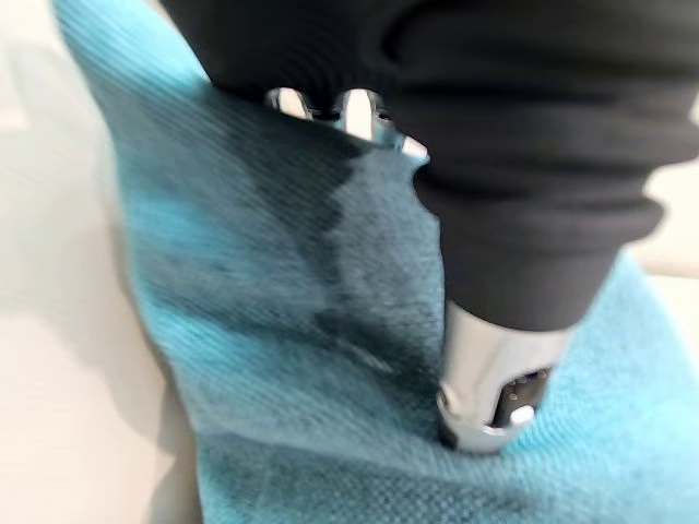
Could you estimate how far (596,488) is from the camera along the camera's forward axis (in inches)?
3.82

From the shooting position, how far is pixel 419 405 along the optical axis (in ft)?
0.312

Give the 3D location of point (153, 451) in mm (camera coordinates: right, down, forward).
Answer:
(-71, 62, 116)

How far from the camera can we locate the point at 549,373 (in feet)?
0.241

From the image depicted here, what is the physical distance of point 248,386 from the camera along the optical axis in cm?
10.1

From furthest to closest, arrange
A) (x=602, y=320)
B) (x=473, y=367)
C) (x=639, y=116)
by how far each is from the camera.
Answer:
(x=602, y=320) > (x=473, y=367) > (x=639, y=116)

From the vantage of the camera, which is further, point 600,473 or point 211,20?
point 600,473

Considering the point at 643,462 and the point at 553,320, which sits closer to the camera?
the point at 553,320

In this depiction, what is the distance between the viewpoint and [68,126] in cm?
11.4

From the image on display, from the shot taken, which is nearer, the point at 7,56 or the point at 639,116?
the point at 639,116

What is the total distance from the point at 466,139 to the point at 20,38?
0.147 meters

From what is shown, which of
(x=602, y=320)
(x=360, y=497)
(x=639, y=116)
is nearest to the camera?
(x=639, y=116)

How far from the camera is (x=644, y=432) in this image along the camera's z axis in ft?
0.382

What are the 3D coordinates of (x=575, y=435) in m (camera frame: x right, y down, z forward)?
(0.067, 0.050, 0.103)

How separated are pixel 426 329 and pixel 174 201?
9.0 cm

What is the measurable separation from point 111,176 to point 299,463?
119 mm

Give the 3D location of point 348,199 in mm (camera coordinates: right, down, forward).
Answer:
(-3, -22, 100)

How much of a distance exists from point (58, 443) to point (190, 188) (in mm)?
83

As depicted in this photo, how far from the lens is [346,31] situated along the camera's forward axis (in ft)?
0.182

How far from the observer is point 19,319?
0.094m

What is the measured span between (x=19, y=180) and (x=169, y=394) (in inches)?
3.26

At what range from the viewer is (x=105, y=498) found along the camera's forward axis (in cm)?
10.2

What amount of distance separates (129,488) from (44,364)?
48mm
